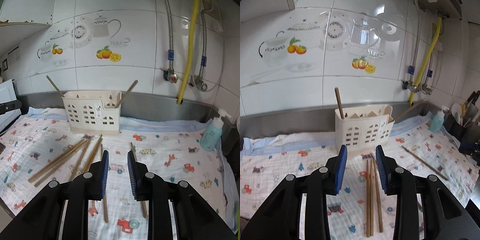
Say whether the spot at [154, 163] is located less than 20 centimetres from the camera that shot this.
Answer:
Nope
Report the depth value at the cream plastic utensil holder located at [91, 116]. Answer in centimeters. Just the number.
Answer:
36
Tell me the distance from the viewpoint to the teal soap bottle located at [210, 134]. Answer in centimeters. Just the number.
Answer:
30
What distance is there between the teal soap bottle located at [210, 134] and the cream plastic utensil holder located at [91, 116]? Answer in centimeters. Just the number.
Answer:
42
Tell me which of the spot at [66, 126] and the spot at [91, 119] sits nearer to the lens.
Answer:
spot at [91, 119]
